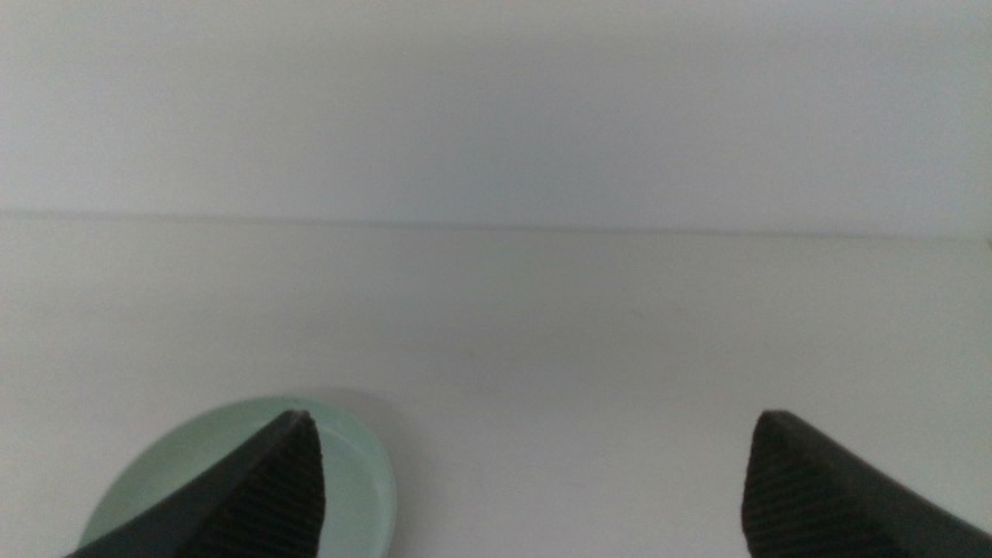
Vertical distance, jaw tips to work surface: 11 inches
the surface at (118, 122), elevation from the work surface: 4 inches
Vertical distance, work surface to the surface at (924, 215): 1 inch
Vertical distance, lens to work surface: 16 inches
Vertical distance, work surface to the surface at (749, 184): 2 inches
